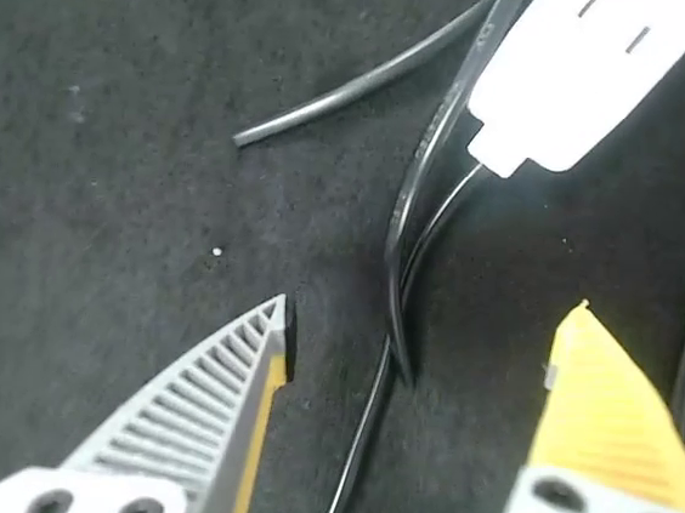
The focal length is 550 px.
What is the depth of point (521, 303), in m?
0.142
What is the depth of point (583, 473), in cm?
7.9
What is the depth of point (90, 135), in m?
0.153
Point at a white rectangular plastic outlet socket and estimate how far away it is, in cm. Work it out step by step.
Position in the image: (588, 55)
Opposite edges: (534, 0), (641, 97)
Apparent span = √((641 − 534)² + (97 − 0)²) = 144 px
True span ≈ 3.0 cm
Distance from the camera = focal length × true span / apparent span = 550 × 3.0 / 144 = 11.5 cm
